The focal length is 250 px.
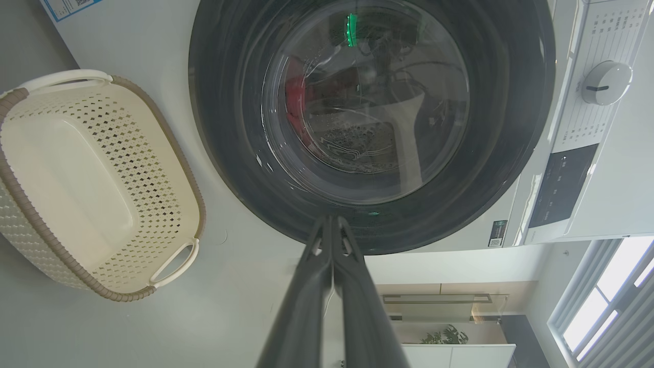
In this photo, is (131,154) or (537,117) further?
(131,154)

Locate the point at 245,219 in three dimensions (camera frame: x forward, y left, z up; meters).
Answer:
(0.488, 0.159, -0.049)

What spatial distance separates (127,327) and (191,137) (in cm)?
40.5

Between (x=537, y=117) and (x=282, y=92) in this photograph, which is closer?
(x=537, y=117)

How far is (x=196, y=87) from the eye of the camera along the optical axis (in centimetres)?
31.8

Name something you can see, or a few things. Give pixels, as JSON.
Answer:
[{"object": "door", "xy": [367, 117]}]

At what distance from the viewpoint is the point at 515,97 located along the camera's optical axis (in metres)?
0.278

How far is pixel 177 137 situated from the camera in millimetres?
402

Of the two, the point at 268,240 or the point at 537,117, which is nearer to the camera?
the point at 537,117

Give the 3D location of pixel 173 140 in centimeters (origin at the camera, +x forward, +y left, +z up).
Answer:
(40.0, 24.7, 8.8)

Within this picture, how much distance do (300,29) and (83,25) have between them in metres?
0.302

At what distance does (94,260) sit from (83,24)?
0.340 m

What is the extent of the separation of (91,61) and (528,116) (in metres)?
0.582

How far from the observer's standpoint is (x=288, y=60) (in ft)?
1.132

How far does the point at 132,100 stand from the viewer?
13.91 inches

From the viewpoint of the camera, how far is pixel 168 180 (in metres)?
0.421

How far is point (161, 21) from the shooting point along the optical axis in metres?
0.311

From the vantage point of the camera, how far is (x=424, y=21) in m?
0.302
